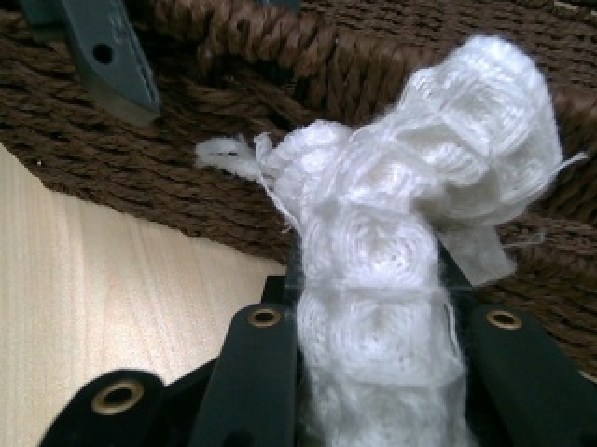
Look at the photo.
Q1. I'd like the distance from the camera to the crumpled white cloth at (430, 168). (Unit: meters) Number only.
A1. 0.066

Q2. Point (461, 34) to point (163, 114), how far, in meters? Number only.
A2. 0.230

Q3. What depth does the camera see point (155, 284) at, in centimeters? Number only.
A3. 17.8

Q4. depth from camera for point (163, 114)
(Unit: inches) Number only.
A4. 4.4

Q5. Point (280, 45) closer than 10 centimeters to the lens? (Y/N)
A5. Y

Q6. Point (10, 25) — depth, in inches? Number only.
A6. 4.1

